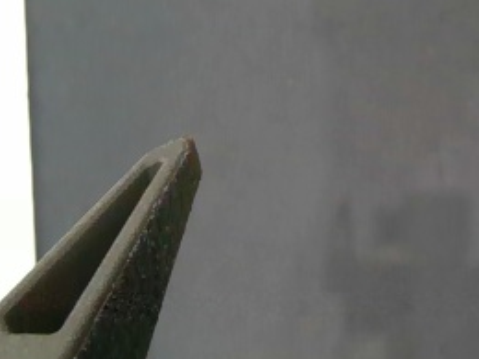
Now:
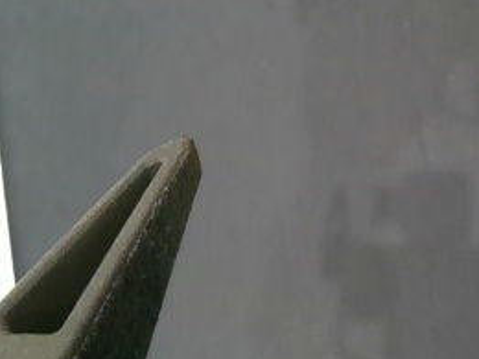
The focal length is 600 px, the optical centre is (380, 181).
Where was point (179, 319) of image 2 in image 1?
[194, 324]
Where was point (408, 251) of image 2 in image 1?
[421, 269]
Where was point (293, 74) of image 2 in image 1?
[319, 92]
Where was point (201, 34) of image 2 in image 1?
[232, 49]
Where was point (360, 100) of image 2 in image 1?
[382, 120]
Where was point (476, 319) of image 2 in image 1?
out of view
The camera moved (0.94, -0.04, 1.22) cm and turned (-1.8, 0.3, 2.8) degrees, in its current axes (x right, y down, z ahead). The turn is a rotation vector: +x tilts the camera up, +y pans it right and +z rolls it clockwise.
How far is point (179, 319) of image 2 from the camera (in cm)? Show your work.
In image 1: (194, 324)
Lens distortion: small
Without the rotation = (194, 324) rotated by (1.8, -0.3, -2.8) degrees = (199, 313)
Disparity in x = 199 - 179 = 20 px
Pixels from centre = 199 - 380 = -181 px
Depth = (focal length * move right - pixels from centre * move ahead) / disparity = (600 * 0.94 - (-181) * 1.22) / 20 = (564 - (-220.82)) / 20 = 784.82 / 20 = 39.2 cm
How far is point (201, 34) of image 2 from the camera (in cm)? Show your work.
In image 1: (232, 49)
Lens distortion: small
Without the rotation = (232, 49) rotated by (1.8, -0.3, -2.8) degrees = (221, 36)
Disparity in x = 221 - 201 = 20 px
Pixels from centre = 221 - 380 = -159 px
Depth = (focal length * move right - pixels from centre * move ahead) / disparity = (600 * 0.94 - (-159) * 1.22) / 20 = (564 - (-193.98)) / 20 = 757.98 / 20 = 37.9 cm
